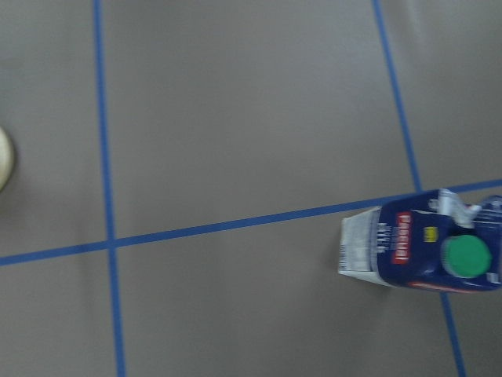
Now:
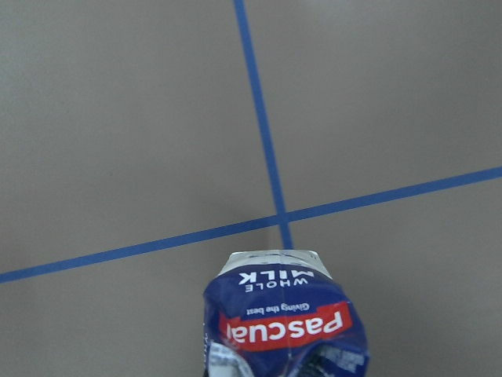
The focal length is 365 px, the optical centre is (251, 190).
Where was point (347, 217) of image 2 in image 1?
[466, 198]
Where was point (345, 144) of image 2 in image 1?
[461, 146]
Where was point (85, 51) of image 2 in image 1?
[273, 62]
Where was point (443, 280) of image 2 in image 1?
out of view
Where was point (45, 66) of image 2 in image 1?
[241, 69]
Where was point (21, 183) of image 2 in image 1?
[215, 154]
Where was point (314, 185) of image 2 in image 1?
[442, 173]
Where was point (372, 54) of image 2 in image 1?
[474, 89]
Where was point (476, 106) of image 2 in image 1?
out of view
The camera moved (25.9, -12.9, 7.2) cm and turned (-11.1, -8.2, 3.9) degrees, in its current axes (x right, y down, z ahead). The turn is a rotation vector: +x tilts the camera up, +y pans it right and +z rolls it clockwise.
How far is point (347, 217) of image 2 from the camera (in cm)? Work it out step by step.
In image 1: (466, 198)
Lens distortion: small
Without the rotation = (466, 198) rotated by (11.1, 8.2, -3.9) degrees = (546, 105)
Parallax in x = 546 - 347 = 199 px
Pixels from centre = 546 - 251 = 295 px
Depth = (focal length * move right - pixels from centre * move ahead) / parallax = (365 * 25.9 - 295 * 7.2) / 199 = (9453.5 - 2124) / 199 = 7329.5 / 199 = 36.8 cm
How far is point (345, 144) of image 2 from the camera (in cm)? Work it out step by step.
In image 1: (461, 146)
Lens distortion: small
Without the rotation = (461, 146) rotated by (11.1, 8.2, -3.9) degrees = (544, 44)
Parallax in x = 544 - 345 = 199 px
Pixels from centre = 544 - 251 = 293 px
Depth = (focal length * move right - pixels from centre * move ahead) / parallax = (365 * 25.9 - 293 * 7.2) / 199 = (9453.5 - 2109.6) / 199 = 7343.9 / 199 = 36.9 cm
